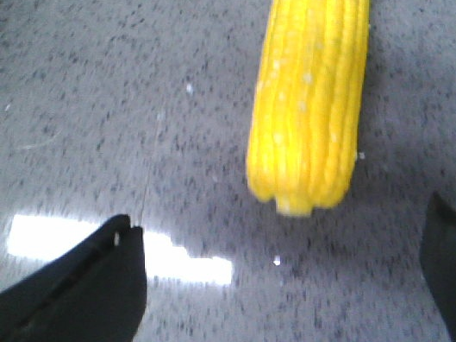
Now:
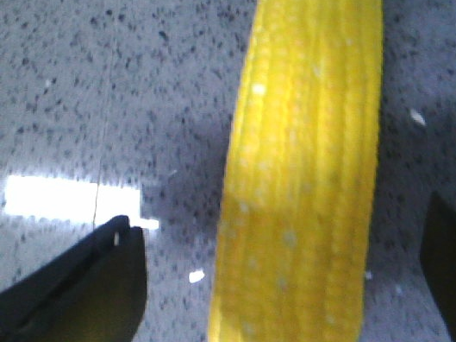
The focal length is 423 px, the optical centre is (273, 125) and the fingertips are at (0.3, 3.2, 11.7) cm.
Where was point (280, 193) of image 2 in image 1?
[300, 50]
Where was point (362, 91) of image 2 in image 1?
out of view
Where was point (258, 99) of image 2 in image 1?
out of view
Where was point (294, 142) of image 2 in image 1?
[311, 17]
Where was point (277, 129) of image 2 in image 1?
[299, 12]
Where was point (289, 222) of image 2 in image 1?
[307, 68]
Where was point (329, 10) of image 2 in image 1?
out of view
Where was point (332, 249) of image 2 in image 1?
[335, 90]
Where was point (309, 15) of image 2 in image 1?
out of view
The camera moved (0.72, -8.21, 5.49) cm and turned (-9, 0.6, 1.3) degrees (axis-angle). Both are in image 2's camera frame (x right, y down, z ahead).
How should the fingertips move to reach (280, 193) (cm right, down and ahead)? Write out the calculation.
Same point in image 1: (300, 50)
Lens distortion: small
With the camera's turn undone = (300, 50) rotated by (9, -0.6, -1.3) degrees = (294, -22)
Parallax in y = -22 - 193 = -215 px
Pixels from centre = -22 - 125 = -147 px
Depth = (focal length * move down - pixels from centre * move ahead) / parallax = (423 * (-8.21) - (-147) * 5.49) / (-215) = (-3472.83 - (-807.03)) / (-215) = -2665.8 / (-215) = 12.4 cm
Right of the camera = (x - centre x) * depth / focal length = (280 - 273) * 12.4 / 423 = 0.2 cm
Down from the camera = (y - centre y) * depth / focal length = (193 - 125) * 12.4 / 423 = 2.0 cm
Offset = (right, down, depth) - fingertips = (0.2, 2.0, 12.4) - (0.3, 3.2, 11.7) = (-0.1, -1.2, 0.7) cm
Between the fingers? maybe
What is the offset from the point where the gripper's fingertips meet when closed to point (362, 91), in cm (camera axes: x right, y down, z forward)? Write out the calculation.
Same point in image 1: out of view, so can't triangulate
Estimated depth ~ 13.2 cm
Right of the camera = (x - centre x) * depth / focal length = (362 - 273) * 13.2 / 423 = 2.8 cm
Down from the camera = (y - centre y) * depth / focal length = (91 - 125) * 13.2 / 423 = -1.1 cm
Offset = (right, down, depth) - fingertips = (2.8, -1.1, 13.2) - (0.3, 3.2, 11.7) = (2.5, -4.3, 1.5) cm
Between the fingers? no
